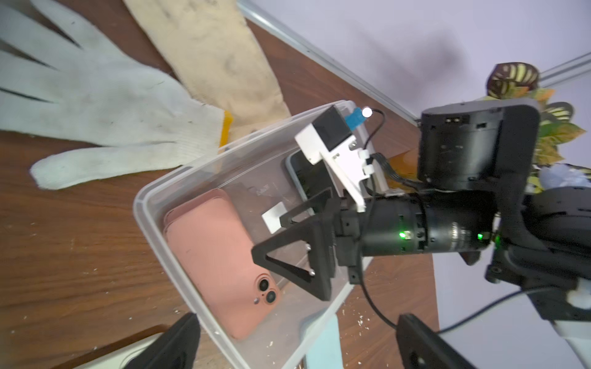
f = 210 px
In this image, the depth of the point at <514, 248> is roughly 139 mm.
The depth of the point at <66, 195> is 180 mm.
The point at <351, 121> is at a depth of 188 mm.
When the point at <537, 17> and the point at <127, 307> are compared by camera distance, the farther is the point at <537, 17>.
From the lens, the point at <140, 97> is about 217 mm away.
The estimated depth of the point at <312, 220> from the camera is 164 mm.
